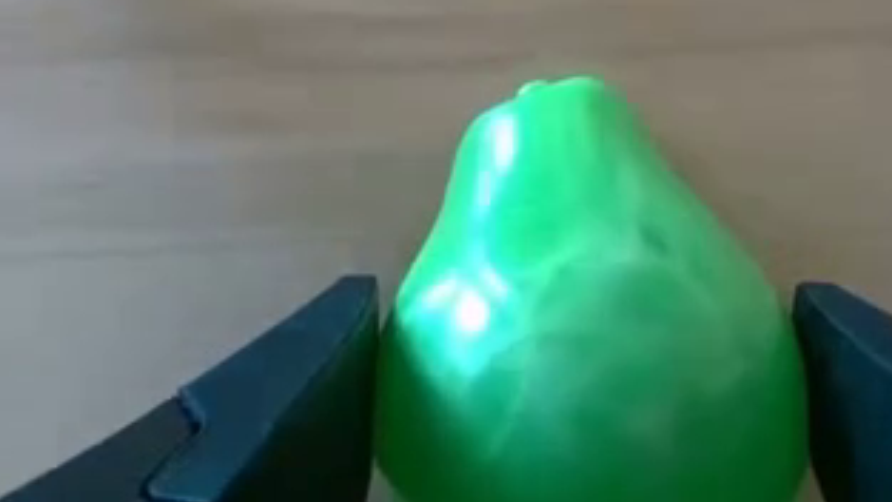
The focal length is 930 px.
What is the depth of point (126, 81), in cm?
11.8
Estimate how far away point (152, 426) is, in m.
0.068
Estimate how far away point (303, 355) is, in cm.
8.2
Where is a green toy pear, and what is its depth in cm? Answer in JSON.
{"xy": [588, 377], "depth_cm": 8.5}
